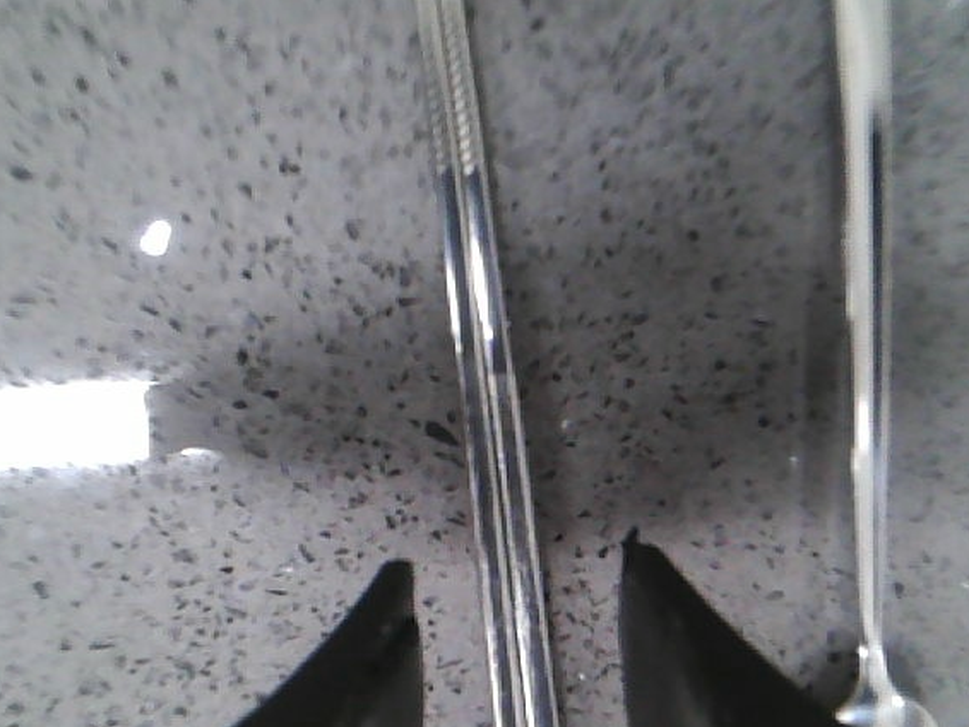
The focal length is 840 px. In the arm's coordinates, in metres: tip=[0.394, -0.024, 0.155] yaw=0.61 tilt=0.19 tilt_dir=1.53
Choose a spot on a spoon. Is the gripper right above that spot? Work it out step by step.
Spoon: pixel (879, 710)
Spot straight below the gripper: (498, 512)
Error right in the picture ≈ 0.080 m
Error up in the picture ≈ -0.051 m
Picture right, in the arm's axes = (cos(yaw), sin(yaw)) = (cos(0.61), sin(0.61)) = (0.820, 0.573)
Picture up, in the arm's axes = (-sin(yaw), cos(yaw)) = (-0.573, 0.820)
Move = error right * picture right + error up * picture up = 0.080 * (0.820, 0.573) + (-0.051) * (-0.573, 0.820) = (0.095, 0.004) m
New position = tip + move = (0.394, -0.024) + (0.095, 0.004) = (0.489, -0.020) m
Distance to move = sqrt(0.095^2 + 0.004^2) = 0.095 m
Lined up (within 0.02 m)? 0.095 >= 0.02, so no
